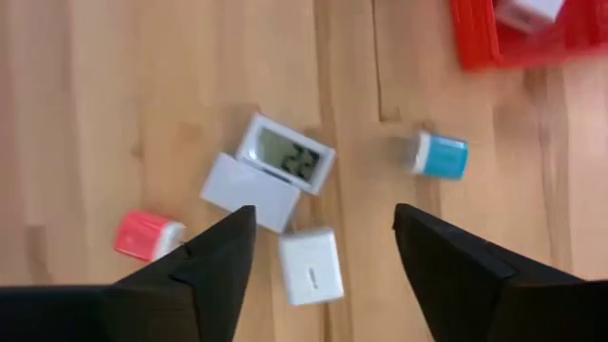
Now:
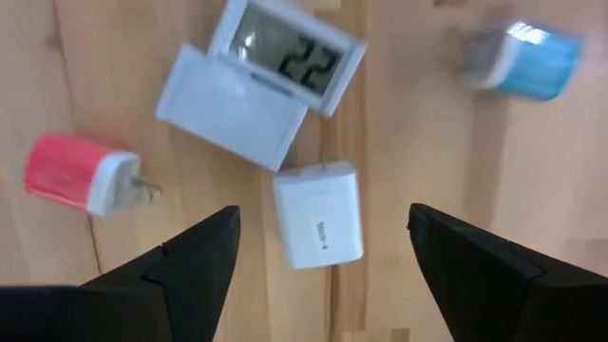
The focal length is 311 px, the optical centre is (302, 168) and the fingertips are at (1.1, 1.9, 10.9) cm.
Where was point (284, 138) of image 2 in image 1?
[285, 209]
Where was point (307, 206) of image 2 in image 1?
[301, 255]
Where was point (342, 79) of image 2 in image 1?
[322, 170]
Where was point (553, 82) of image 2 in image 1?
[456, 168]
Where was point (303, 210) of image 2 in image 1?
[299, 259]
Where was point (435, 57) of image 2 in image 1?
[385, 155]
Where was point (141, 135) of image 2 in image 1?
[188, 210]
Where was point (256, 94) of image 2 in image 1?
[267, 182]
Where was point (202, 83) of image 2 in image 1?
[232, 175]
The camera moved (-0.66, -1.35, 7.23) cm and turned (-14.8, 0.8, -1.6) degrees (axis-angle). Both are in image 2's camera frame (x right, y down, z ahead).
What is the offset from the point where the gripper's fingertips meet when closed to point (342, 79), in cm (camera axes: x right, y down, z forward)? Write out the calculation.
Same point in image 1: (322, 170)
Lens distortion: small
Corrected for the turn = (322, 170) rotated by (14.8, -0.8, 1.6) degrees = (319, 89)
Disparity in x = 319 - 342 = -23 px
Pixels from centre = 319 - 302 = 17 px
Depth = (focal length * move right - pixels from centre * move ahead) / disparity = (311 * (-0.66) - 17 * 7.23) / (-23) = (-205.26 - 122.91) / (-23) = -328.17 / (-23) = 14.3 cm
Right of the camera = (x - centre x) * depth / focal length = (342 - 302) * 14.3 / 311 = 1.8 cm
Down from the camera = (y - centre y) * depth / focal length = (79 - 168) * 14.3 / 311 = -4.1 cm
From the fingertips = (right, down, depth) - fingertips = (1.8, -4.1, 14.3) - (1.1, 1.9, 10.9) = (0.7, -6.0, 3.4) cm
Would closing now pinch that exact spot? no
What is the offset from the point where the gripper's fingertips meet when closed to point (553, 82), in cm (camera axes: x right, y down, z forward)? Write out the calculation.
Same point in image 1: (456, 168)
Lens distortion: small
Corrected for the turn = (456, 168) rotated by (14.8, -0.8, 1.6) degrees = (457, 91)
Disparity in x = 457 - 553 = -96 px
Pixels from centre = 457 - 302 = 155 px
Depth = (focal length * move right - pixels from centre * move ahead) / disparity = (311 * (-0.66) - 155 * 7.23) / (-96) = (-205.26 - 1120.65) / (-96) = -1325.91 / (-96) = 13.8 cm
Right of the camera ≈ 11.3 cm
Down from the camera ≈ -3.9 cm
From the fingertips = (right, down, depth) - fingertips = (11.3, -3.9, 13.8) - (1.1, 1.9, 10.9) = (10.2, -5.8, 2.9) cm
Would closing now pinch that exact spot? no
